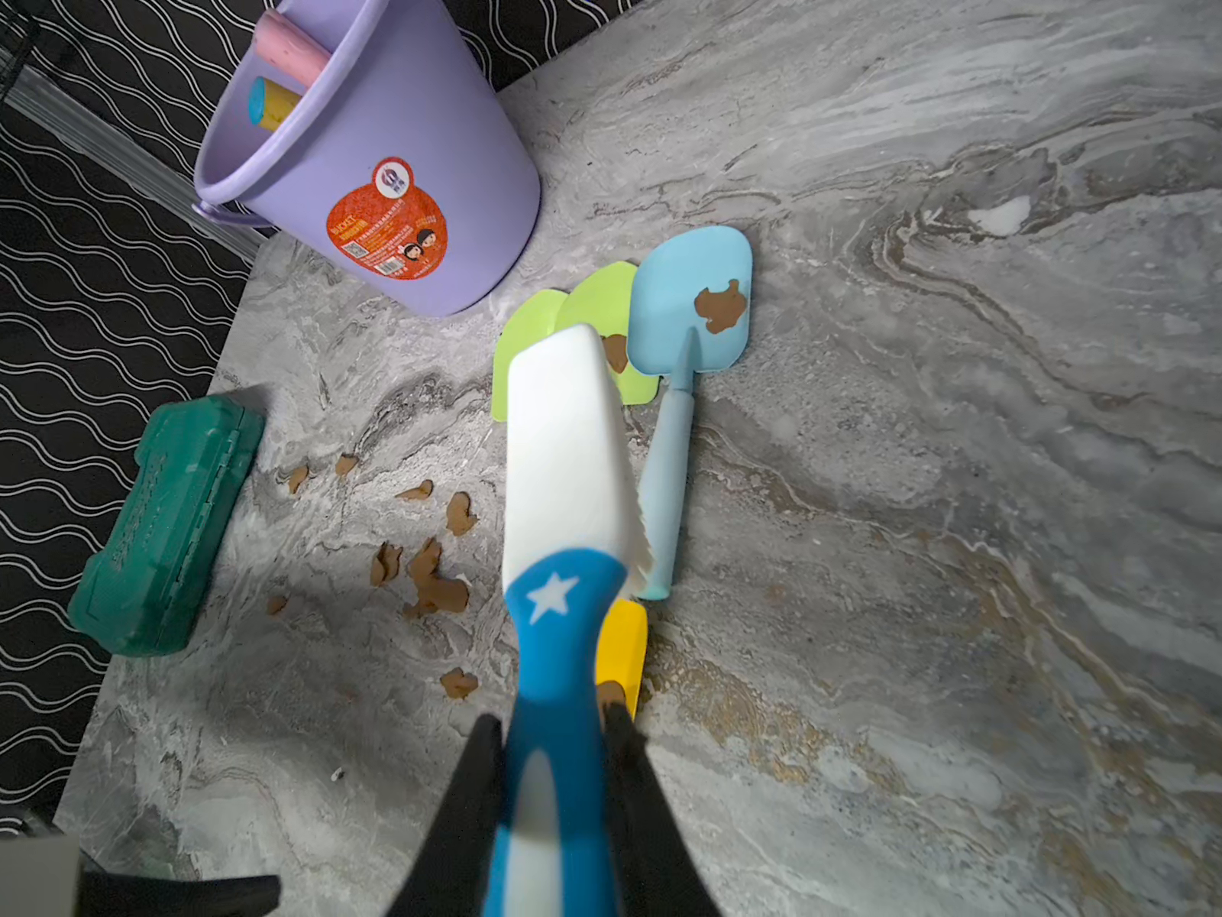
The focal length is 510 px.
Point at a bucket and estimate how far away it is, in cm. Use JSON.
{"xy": [393, 173], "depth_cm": 31.9}
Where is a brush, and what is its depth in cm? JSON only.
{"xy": [577, 552], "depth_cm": 11.6}
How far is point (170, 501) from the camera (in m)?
0.506
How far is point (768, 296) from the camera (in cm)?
28.5
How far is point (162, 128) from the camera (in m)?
0.674
